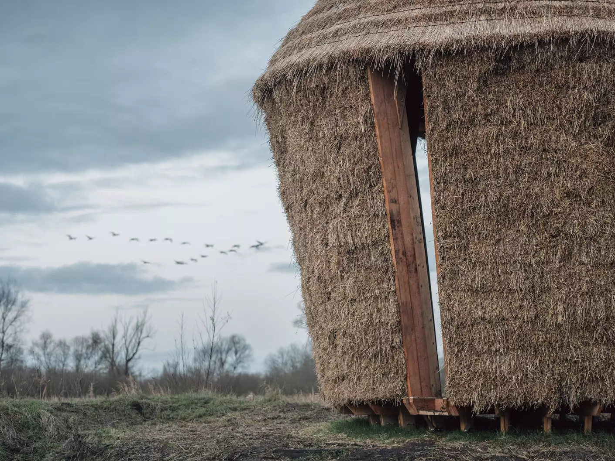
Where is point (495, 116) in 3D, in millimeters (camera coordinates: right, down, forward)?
(2076, -1262, 6798)

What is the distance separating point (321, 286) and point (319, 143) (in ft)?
5.97

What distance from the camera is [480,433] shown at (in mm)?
7097

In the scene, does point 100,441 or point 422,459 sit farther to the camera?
point 100,441

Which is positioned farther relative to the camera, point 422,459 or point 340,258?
point 340,258

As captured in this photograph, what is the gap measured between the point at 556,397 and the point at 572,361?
0.41 m

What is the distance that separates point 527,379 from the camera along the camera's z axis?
21.5ft

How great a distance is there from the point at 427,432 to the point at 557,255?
104 inches

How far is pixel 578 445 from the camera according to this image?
639 cm

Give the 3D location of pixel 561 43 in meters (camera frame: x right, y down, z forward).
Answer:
(2.78, -2.05, 6.74)

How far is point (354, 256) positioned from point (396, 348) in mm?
1193

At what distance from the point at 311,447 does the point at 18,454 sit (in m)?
3.46

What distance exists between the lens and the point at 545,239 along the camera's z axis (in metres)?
6.61

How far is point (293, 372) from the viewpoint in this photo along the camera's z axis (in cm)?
2938

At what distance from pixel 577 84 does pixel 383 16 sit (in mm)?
2430

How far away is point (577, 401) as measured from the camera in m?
6.53

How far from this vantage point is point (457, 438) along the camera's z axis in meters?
6.97

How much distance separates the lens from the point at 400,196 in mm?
7188

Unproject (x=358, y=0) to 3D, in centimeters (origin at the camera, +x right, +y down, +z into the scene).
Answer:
(69, -314, 834)

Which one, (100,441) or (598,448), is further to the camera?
(100,441)

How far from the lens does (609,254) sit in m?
6.59
